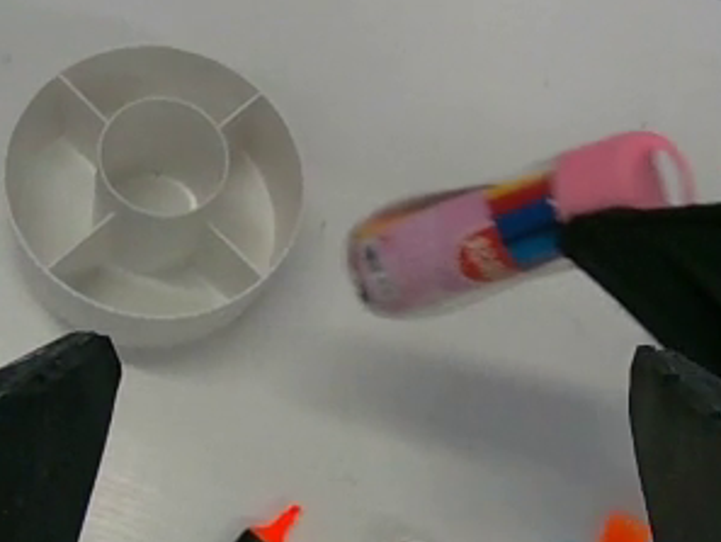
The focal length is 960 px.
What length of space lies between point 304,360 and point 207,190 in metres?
0.127

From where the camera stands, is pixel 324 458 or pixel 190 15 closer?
pixel 324 458

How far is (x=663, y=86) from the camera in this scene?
710mm

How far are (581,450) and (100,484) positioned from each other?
0.291 m

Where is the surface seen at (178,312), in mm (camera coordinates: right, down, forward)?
(-93, 21, 497)

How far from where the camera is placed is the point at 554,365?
61.4 centimetres

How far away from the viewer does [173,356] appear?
0.552 metres

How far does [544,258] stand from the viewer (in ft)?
1.105

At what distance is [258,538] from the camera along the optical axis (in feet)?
1.705

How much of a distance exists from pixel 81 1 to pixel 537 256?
1.287 ft

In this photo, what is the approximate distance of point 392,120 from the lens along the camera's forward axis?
637 mm

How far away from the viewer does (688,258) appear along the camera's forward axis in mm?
301

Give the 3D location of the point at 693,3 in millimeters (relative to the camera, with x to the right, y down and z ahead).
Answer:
(266, -214, 745)

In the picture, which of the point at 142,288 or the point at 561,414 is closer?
the point at 142,288

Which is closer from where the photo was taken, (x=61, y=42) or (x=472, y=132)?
(x=61, y=42)

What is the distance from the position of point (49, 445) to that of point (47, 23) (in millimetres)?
518

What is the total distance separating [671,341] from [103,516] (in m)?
0.334

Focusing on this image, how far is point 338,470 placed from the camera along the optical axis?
1.826ft

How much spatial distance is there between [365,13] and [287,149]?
0.192 metres

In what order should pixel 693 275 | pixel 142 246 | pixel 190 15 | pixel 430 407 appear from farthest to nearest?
pixel 190 15 > pixel 430 407 > pixel 142 246 > pixel 693 275

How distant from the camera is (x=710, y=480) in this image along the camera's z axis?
0.358 ft

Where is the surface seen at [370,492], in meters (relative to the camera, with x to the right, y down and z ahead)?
(0.006, 0.128, 0.558)

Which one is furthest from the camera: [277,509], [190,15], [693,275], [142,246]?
[190,15]
